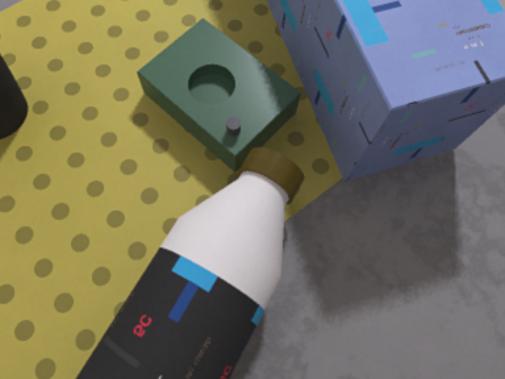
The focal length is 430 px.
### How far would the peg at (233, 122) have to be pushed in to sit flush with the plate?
~8 mm

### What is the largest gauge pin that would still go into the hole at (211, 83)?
~26 mm

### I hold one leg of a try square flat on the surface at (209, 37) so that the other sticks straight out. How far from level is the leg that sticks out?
~90°

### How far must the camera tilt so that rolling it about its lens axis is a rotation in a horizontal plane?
~20°

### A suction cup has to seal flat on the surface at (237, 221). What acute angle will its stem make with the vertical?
~24°

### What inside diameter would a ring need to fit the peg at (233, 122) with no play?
~7 mm

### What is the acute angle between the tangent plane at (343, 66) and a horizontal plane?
~90°

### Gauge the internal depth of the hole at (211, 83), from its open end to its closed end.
~9 mm

